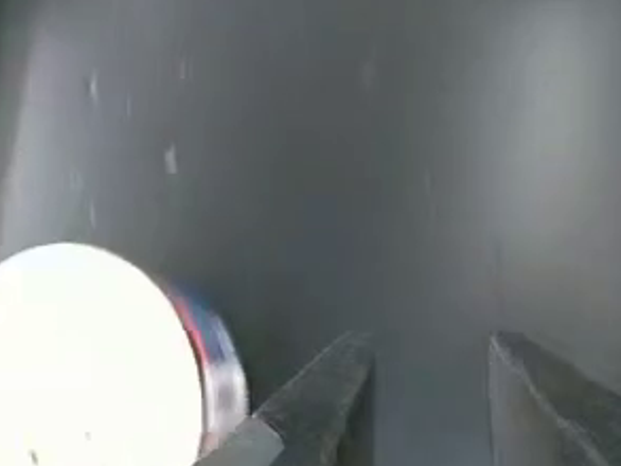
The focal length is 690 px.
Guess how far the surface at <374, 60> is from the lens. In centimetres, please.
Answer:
About 23.6cm from the camera.
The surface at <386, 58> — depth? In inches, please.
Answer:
Close to 9.2in.
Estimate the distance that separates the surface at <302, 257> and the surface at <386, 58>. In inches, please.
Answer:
About 2.9in, straight-line.
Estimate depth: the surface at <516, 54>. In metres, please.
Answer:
The depth is 0.221m.
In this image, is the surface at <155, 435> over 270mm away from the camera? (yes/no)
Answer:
no
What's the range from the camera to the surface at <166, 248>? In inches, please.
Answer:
The depth is 9.8in.
